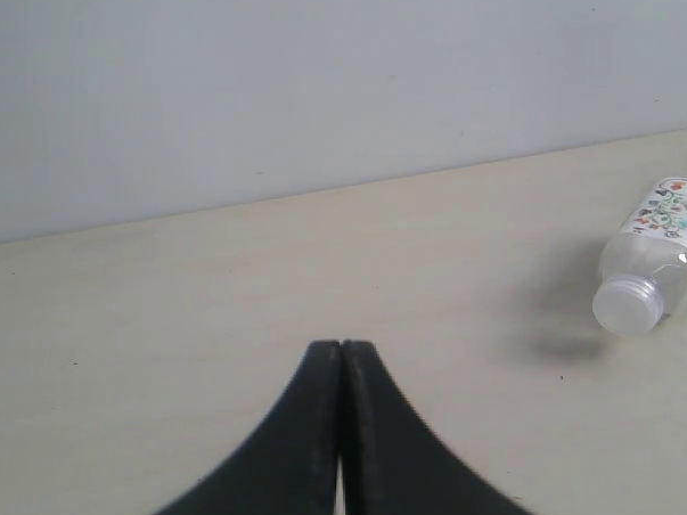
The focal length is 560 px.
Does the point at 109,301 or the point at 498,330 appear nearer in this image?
the point at 498,330

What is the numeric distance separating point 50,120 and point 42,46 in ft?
0.229

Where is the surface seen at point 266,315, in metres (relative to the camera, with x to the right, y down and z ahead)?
(-0.061, 0.045, 0.446)

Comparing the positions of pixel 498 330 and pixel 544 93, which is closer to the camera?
pixel 498 330

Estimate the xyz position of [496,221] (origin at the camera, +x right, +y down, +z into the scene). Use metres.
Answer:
(0.138, -0.033, 0.509)

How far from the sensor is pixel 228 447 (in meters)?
0.349

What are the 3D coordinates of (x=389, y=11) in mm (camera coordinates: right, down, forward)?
(40, -218, 491)

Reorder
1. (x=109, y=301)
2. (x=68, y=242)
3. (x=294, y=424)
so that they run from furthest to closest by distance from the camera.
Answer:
(x=68, y=242) → (x=109, y=301) → (x=294, y=424)

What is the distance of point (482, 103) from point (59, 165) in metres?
0.422

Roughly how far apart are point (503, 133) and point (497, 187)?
58mm

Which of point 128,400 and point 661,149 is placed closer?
point 128,400

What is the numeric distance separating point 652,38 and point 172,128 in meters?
0.463

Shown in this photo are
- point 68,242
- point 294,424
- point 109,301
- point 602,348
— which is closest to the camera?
point 294,424

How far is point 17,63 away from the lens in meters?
0.493

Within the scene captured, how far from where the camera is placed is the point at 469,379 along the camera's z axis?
1.185ft

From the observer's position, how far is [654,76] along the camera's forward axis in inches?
21.56

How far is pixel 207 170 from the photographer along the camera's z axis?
1.868 feet

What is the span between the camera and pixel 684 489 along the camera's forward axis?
28.4 centimetres

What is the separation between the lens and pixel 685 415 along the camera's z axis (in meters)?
0.317

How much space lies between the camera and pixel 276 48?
0.502 m

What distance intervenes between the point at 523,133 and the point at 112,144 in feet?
1.349

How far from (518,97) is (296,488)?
546 millimetres

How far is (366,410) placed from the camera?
88 millimetres
